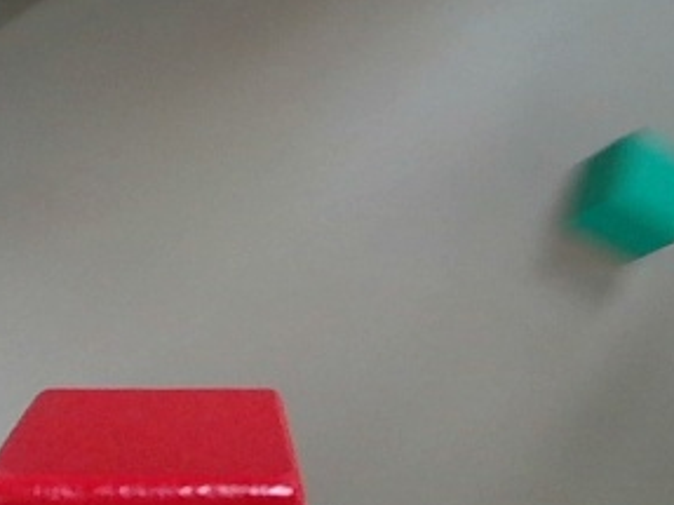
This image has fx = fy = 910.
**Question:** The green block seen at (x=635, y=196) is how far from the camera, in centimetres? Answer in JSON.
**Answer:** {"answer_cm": 55.1}

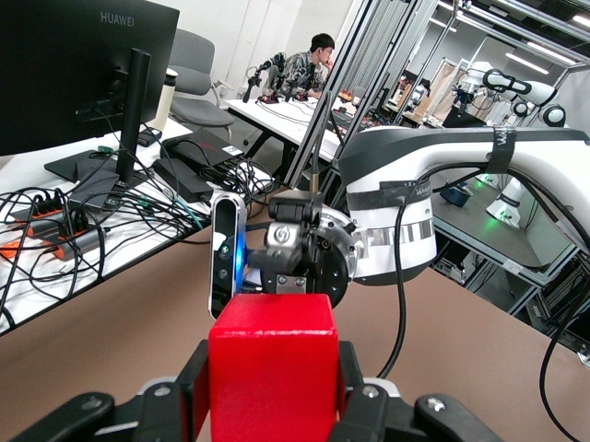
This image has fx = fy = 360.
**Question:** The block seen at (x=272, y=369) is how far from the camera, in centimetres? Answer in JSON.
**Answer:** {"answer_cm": 13.3}

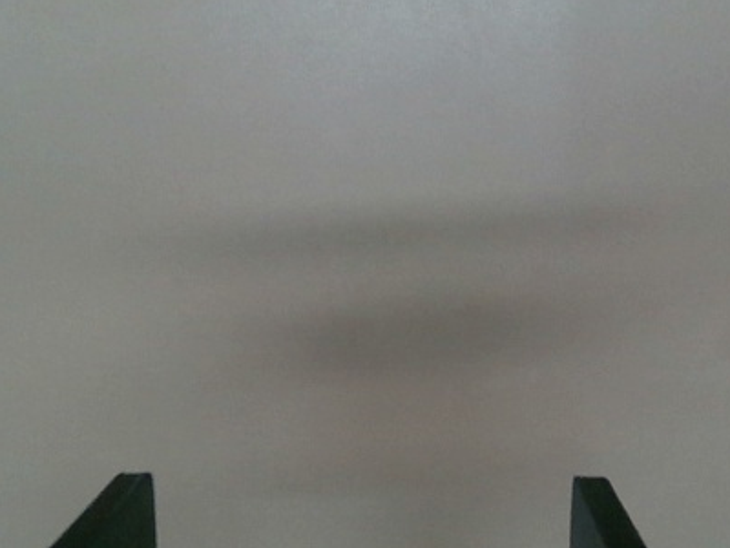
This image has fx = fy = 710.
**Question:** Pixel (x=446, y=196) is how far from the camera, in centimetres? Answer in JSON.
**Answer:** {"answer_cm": 55.7}

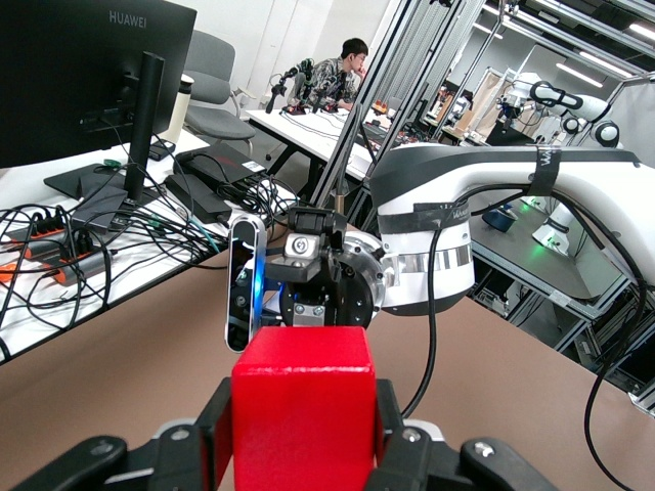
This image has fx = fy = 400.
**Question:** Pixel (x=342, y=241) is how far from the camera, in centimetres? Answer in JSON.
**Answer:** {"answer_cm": 35.8}

